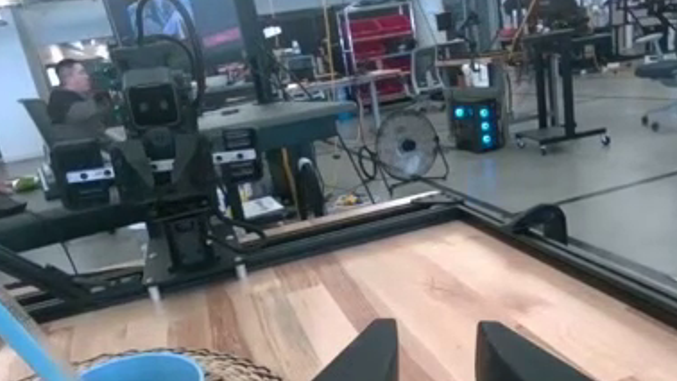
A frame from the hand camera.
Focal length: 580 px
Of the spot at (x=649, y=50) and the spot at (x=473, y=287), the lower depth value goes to the spot at (x=473, y=287).
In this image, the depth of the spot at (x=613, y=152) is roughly 4.7 metres.
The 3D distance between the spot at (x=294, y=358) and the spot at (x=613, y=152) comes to 4.9 metres.
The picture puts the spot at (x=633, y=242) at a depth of 3.0 metres.
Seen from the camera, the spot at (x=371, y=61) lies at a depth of 5.4 metres.
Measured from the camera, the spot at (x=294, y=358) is 0.5 metres away.
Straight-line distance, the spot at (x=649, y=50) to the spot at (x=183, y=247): 6.2 metres.
